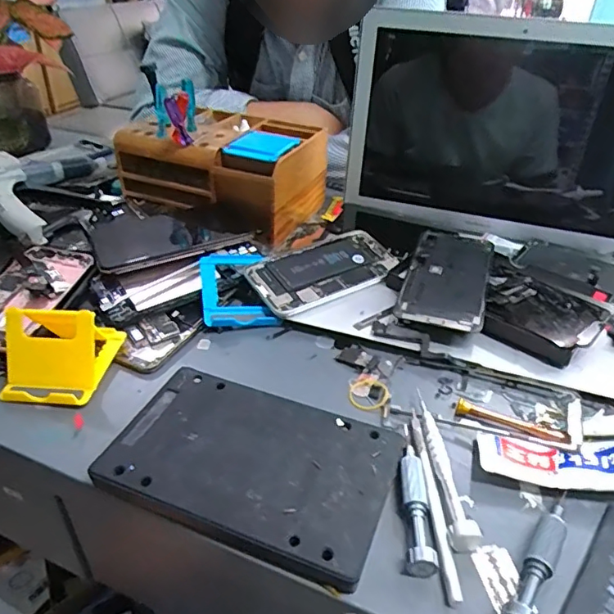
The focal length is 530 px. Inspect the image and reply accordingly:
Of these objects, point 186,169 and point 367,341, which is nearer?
point 367,341

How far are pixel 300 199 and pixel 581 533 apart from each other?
0.421 meters

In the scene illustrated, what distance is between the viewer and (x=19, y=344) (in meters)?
0.405

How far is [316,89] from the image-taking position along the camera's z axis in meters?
0.788

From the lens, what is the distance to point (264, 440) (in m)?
0.354

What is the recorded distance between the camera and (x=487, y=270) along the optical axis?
0.497m

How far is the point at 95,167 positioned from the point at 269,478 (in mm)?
517

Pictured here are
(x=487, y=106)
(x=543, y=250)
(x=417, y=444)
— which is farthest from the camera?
(x=487, y=106)

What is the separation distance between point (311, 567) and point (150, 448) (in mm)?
131

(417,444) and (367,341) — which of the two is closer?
(417,444)

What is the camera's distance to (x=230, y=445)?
35.0 centimetres

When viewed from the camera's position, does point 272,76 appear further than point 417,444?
Yes

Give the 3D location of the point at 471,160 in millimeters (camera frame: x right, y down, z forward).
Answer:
(369, -330, 1189)

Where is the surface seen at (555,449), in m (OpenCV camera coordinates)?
(0.169, 0.097, 0.360)

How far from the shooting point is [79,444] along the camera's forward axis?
36.5 cm

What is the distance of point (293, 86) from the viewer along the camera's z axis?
2.599 ft

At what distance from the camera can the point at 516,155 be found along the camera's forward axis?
4.085ft

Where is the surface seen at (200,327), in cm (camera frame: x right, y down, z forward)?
(-9.3, 1.8, 46.2)

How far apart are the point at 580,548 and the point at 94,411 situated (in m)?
0.335

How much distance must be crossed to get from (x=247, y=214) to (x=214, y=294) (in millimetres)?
122

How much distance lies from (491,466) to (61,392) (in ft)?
1.013

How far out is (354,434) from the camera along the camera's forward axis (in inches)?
14.28

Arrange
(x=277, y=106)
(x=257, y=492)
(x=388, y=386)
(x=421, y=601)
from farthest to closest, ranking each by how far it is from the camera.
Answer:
(x=277, y=106) > (x=388, y=386) > (x=257, y=492) > (x=421, y=601)
